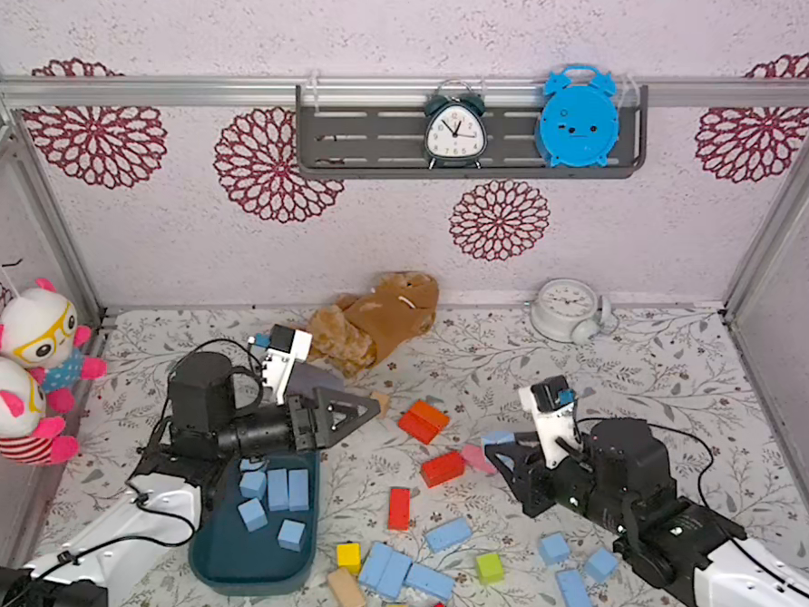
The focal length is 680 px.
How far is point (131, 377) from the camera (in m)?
1.145
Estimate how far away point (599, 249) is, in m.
1.192
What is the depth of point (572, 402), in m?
0.685
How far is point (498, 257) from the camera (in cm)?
121.3
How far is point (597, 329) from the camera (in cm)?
117.1
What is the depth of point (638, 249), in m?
1.191
